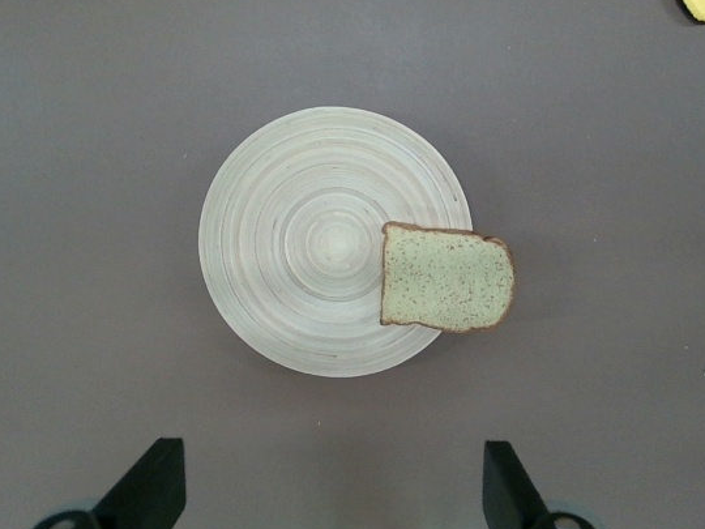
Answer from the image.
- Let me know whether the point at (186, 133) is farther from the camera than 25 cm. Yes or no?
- Yes.
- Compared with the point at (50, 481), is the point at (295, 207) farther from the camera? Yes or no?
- No.
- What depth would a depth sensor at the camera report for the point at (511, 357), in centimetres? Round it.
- ~61 cm.
